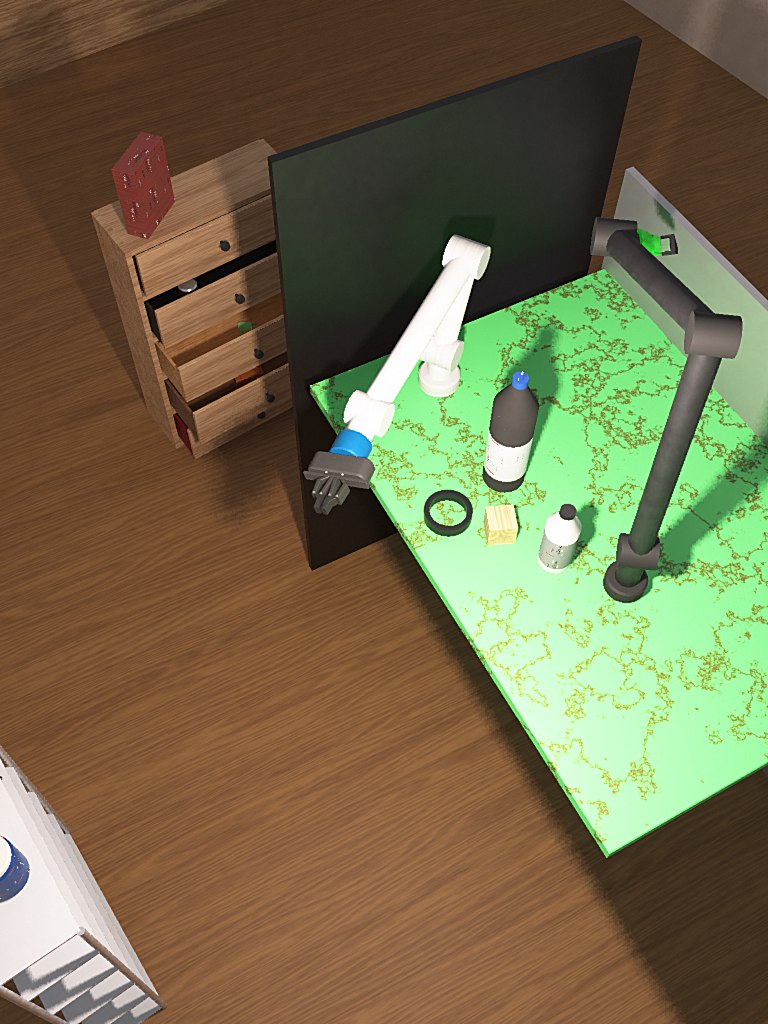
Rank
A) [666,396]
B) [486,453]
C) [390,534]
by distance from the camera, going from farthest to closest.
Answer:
[390,534], [666,396], [486,453]

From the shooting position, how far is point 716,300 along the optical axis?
217.9 cm

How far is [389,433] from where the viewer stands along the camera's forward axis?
223.2cm

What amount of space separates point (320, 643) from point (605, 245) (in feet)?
5.170

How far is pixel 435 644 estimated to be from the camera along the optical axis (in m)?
2.985

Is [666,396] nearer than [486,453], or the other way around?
[486,453]

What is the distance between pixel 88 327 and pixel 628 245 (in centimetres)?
241.1

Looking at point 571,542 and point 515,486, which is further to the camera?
point 515,486

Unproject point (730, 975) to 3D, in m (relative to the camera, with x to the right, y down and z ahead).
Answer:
(0.834, 1.116, 2.511)

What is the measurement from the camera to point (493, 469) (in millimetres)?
2100

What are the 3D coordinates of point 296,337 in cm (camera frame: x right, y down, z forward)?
(-19.1, -38.1, 227.5)

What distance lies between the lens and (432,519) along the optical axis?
208.5 cm

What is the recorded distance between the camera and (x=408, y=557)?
3142 millimetres

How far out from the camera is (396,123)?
1950 millimetres

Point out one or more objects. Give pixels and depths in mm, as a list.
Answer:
- bottle (559,539): 1946 mm

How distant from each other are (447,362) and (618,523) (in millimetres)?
487

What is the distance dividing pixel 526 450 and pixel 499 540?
0.609 feet

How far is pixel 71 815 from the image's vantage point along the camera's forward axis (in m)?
2.708
